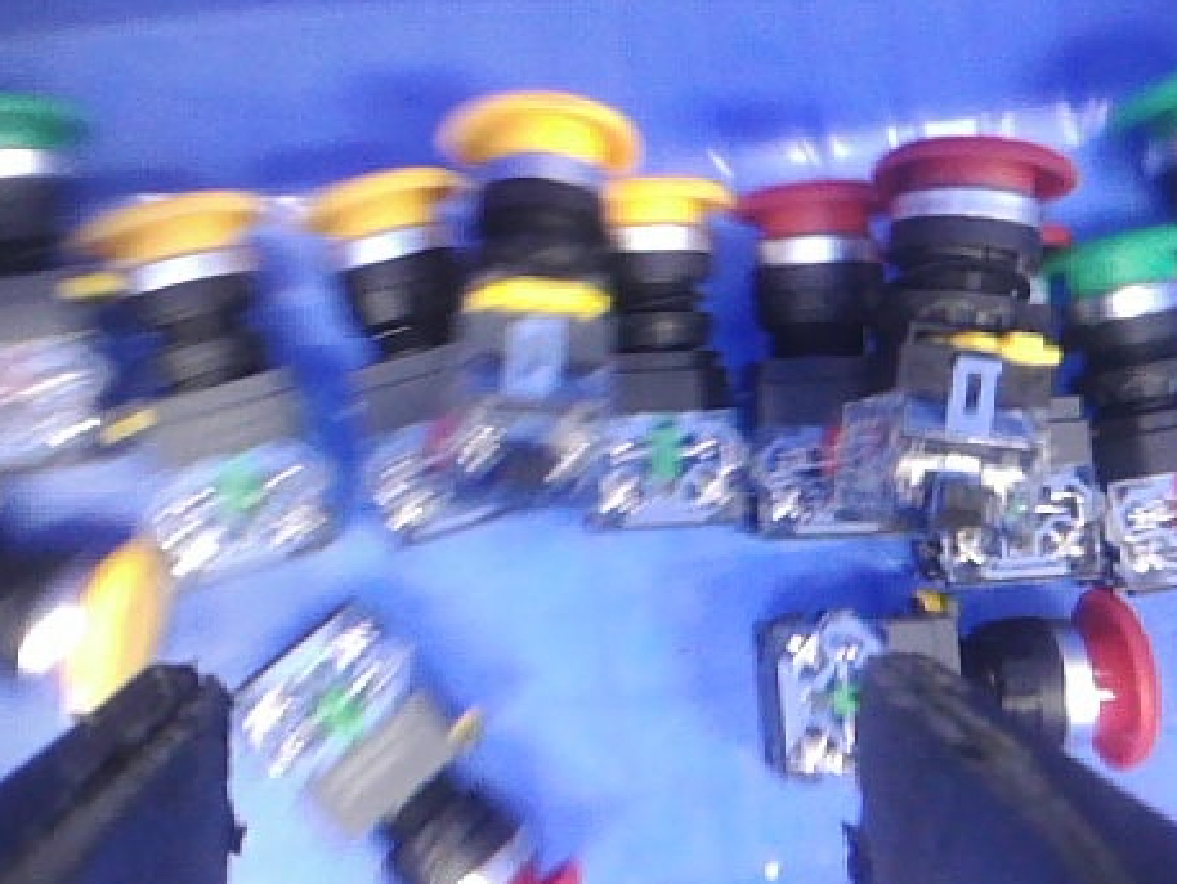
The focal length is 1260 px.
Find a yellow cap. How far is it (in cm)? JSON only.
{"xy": [524, 122], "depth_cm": 24.5}
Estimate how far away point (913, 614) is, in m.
0.274
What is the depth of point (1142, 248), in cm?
27.0
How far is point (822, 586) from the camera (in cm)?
29.1
